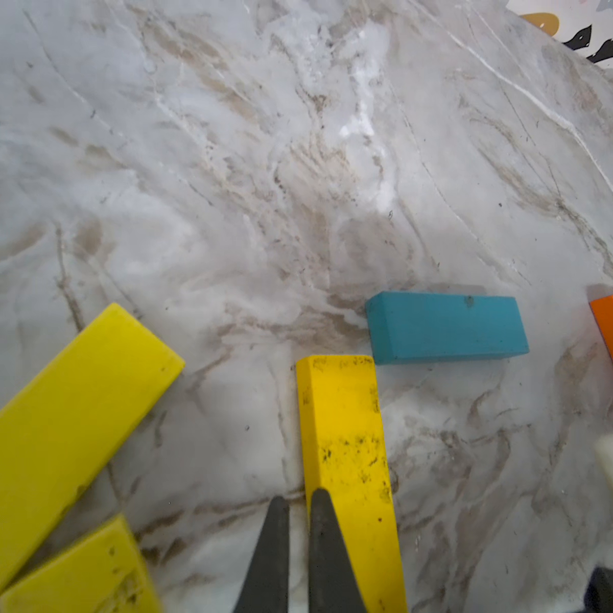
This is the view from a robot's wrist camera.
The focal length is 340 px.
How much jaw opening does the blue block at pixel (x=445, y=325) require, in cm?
3.0 cm

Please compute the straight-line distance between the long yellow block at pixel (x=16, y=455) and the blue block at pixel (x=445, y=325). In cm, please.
16.4 cm

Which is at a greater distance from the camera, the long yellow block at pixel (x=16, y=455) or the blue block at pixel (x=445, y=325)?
The blue block

